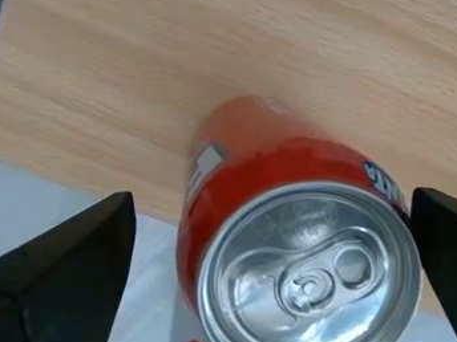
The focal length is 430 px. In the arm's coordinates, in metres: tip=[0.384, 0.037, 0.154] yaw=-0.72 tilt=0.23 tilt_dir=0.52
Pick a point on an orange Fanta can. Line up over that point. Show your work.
Orange Fanta can: at (298, 243)
Where the gripper would land: (272, 217)
Error right in the picture ≈ 0.006 m
Error up in the picture ≈ -0.005 m
Picture right, in the arm's axes = (cos(yaw), sin(yaw)) = (cos(-0.72), sin(-0.72)) = (0.752, -0.659)
Picture up, in the arm's axes = (-sin(yaw), cos(yaw)) = (0.659, 0.752)
Move = error right · picture right + error up · picture up = 0.006 · (0.752, -0.659) + (-0.005) · (0.659, 0.752) = (0.001, -0.008) m
Target = tip + move = (0.384, 0.037) + (0.001, -0.008) = (0.385, 0.029) m
Length of the move = √(0.001² + (-0.008)²) = 0.008 m
Lined up to begin with (within 0.02 m)? 0.008 < 0.02, so yes
